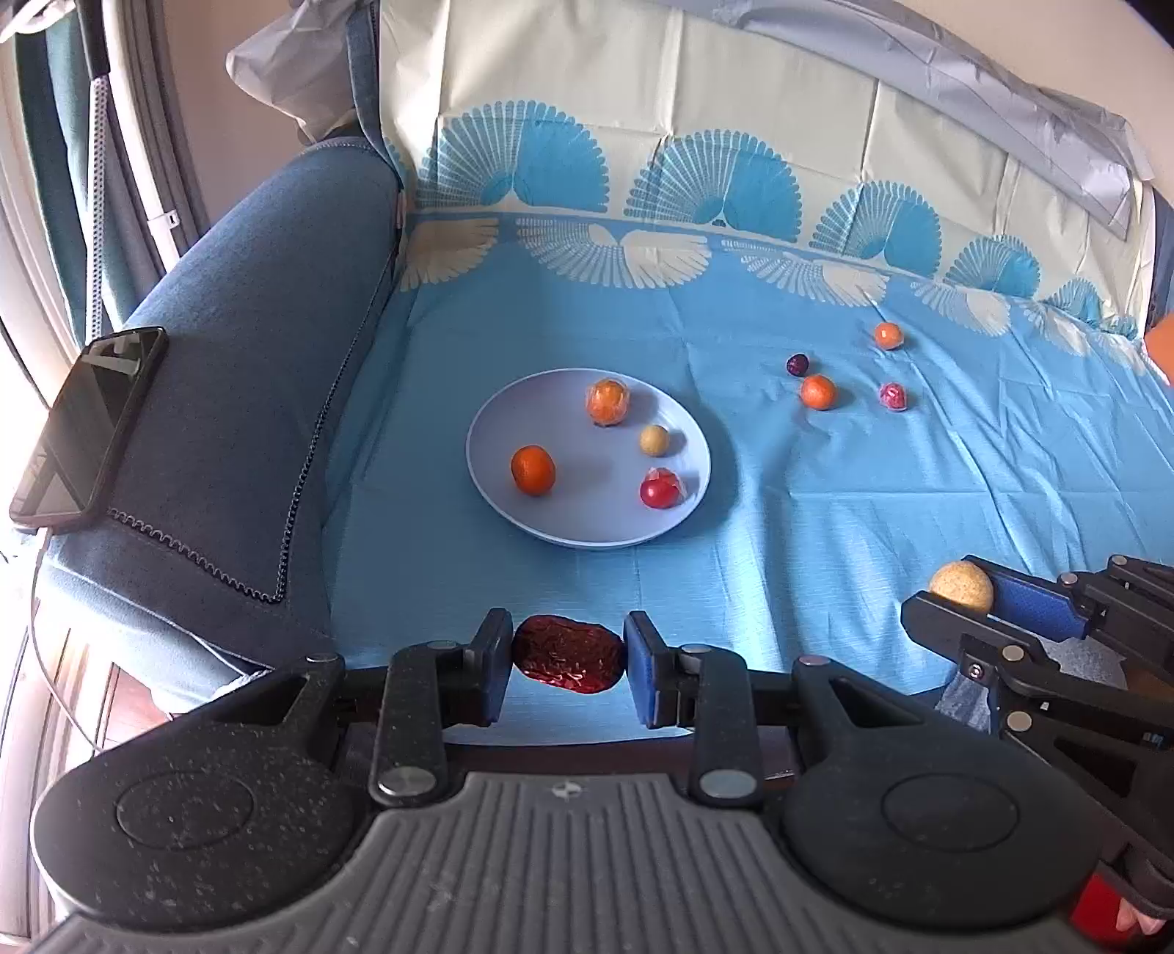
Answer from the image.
Operator: The pale blue plate: how wide?
Robot: ~18.9 centimetres.
Operator: Which one's further back, the red fruit located at (556,650) or the blue sofa armrest?
Robot: The blue sofa armrest.
